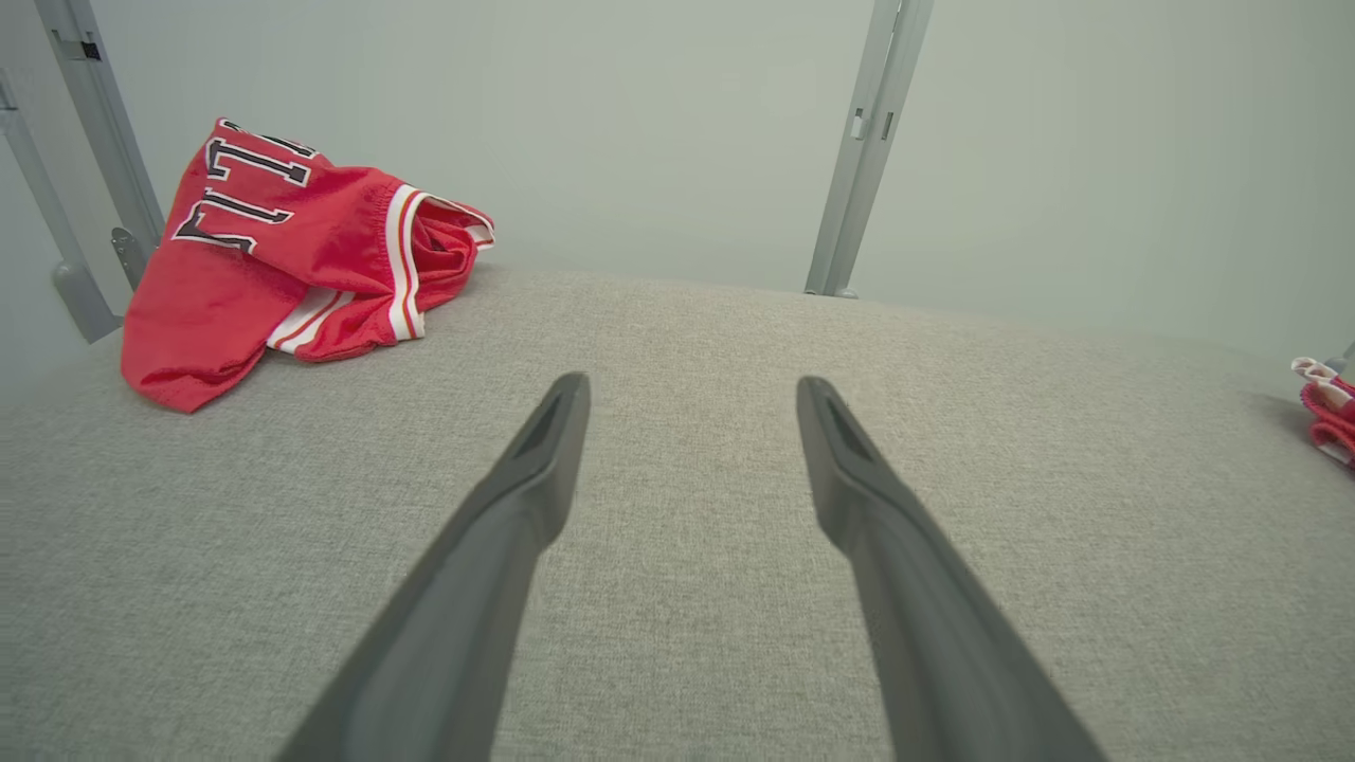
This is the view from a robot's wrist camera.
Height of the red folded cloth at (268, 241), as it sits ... 4 in
